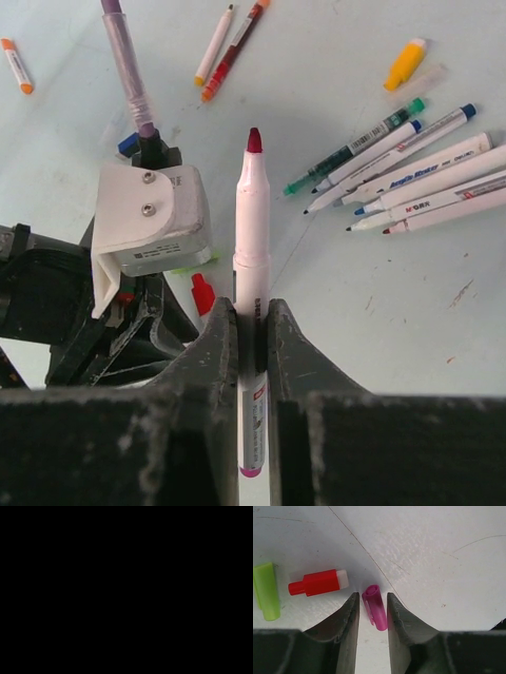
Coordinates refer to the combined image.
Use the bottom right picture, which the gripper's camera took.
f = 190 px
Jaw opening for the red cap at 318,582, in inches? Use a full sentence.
The estimated width of the red cap at 318,582 is 0.6 in.
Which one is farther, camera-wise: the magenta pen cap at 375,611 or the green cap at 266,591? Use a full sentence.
In terms of distance to the camera, between the magenta pen cap at 375,611 and the green cap at 266,591 the larger belongs to the magenta pen cap.
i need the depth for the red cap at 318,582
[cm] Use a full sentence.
In camera coordinates, the red cap at 318,582 has a depth of 13.2 cm.
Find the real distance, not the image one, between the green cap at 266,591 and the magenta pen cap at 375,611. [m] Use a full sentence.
The distance of the green cap at 266,591 from the magenta pen cap at 375,611 is about 0.078 m.
